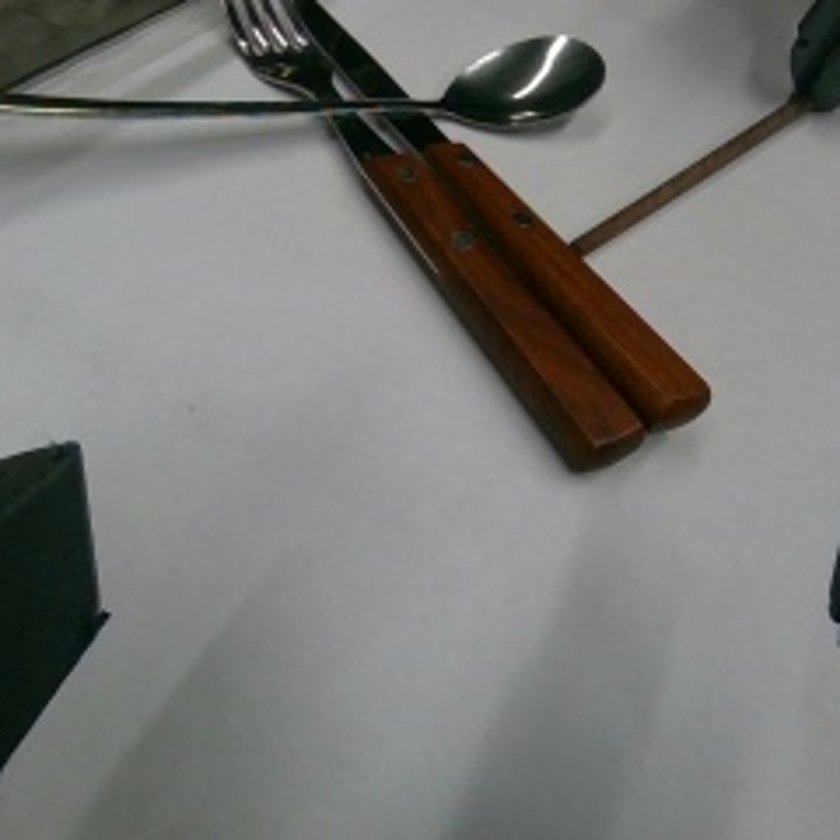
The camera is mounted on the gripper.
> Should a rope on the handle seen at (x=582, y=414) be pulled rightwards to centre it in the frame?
no
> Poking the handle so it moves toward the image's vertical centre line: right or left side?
right
